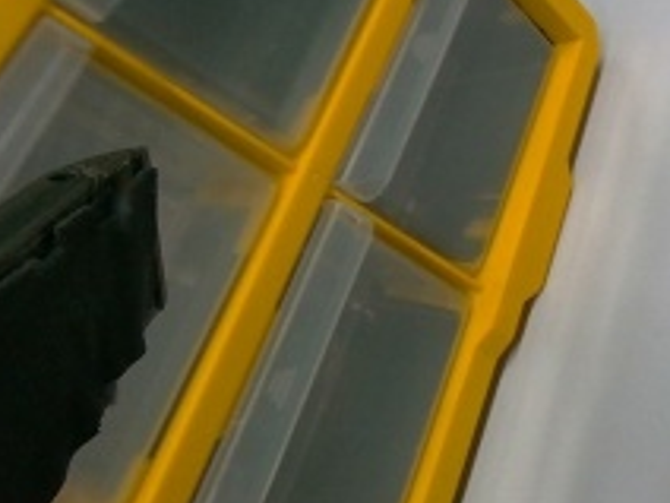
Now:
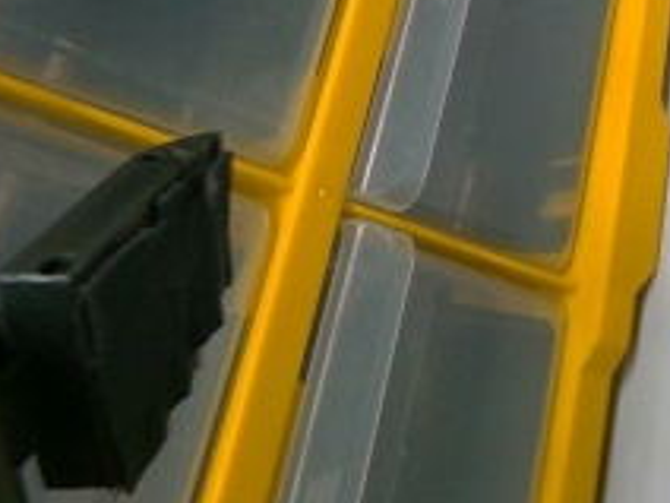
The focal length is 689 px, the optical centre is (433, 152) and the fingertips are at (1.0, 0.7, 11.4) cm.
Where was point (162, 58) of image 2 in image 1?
[225, 62]
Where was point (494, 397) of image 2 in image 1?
[408, 355]
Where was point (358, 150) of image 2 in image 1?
[344, 152]
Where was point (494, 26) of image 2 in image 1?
[454, 84]
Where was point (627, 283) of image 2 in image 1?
[520, 292]
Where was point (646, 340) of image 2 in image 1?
[527, 336]
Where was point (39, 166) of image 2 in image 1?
[136, 120]
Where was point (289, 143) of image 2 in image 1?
[297, 138]
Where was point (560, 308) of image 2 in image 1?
[468, 301]
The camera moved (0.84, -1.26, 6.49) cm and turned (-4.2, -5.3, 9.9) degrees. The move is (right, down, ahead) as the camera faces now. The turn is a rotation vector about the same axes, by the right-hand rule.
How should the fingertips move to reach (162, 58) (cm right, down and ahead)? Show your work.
Match in image 1: (225, 62)
Lens distortion: small
With the camera's turn undone = (225, 62) rotated by (4.2, 5.3, -9.9) degrees = (274, 44)
Disparity in x = 274 - 162 = 112 px
Pixels from centre = 274 - 433 = -159 px
Depth = (focal length × move right - pixels from centre × move ahead) / disparity = (689 × 0.84 - (-159) × 6.49) / 112 = (578.76 - (-1031.91)) / 112 = 1610.67 / 112 = 14.4 cm
Right of the camera = (x - centre x) × depth / focal length = (162 - 433) × 14.4 / 689 = -5.7 cm
Down from the camera = (y - centre y) × depth / focal length = (58 - 152) × 14.4 / 689 = -2.0 cm
Offset = (right, down, depth) - fingertips = (-5.7, -2.0, 14.4) - (1.0, 0.7, 11.4) = (-6.7, -2.7, 3.0) cm
Between the fingers? no
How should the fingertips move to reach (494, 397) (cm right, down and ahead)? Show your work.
Match in image 1: (408, 355)
Lens distortion: small
With the camera's turn undone = (408, 355) rotated by (4.2, 5.3, -9.9) degrees = (502, 298)
Disparity in y = 298 - 397 = -99 px
Pixels from centre = 298 - 152 = 146 px
Depth = (focal length × move down - pixels from centre × move ahead) / disparity = (689 × (-1.26) - 146 × 6.49) / (-99) = (-868.14 - 947.54) / (-99) = -1815.68 / (-99) = 18.3 cm
Right of the camera = (x - centre x) × depth / focal length = (494 - 433) × 18.3 / 689 = 1.6 cm
Down from the camera = (y - centre y) × depth / focal length = (397 - 152) × 18.3 / 689 = 6.5 cm
Offset = (right, down, depth) - fingertips = (1.6, 6.5, 18.3) - (1.0, 0.7, 11.4) = (0.6, 5.8, 6.9) cm
Between the fingers? no
